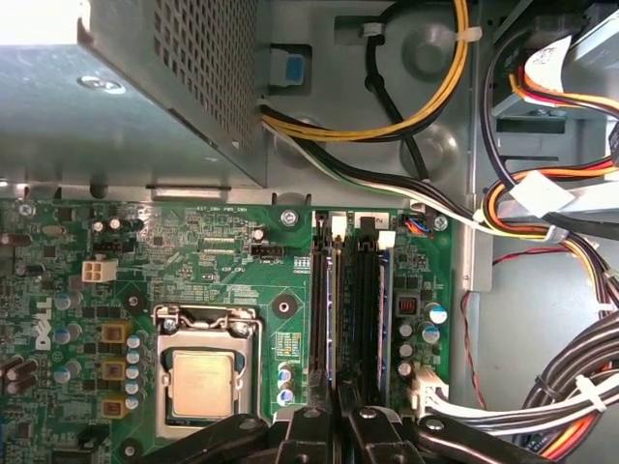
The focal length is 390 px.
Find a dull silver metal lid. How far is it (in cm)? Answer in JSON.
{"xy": [201, 382], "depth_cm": 18.2}
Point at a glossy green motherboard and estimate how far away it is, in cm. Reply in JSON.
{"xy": [223, 251], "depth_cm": 18.7}
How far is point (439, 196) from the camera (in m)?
0.18
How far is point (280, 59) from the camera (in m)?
0.20
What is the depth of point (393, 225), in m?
0.18
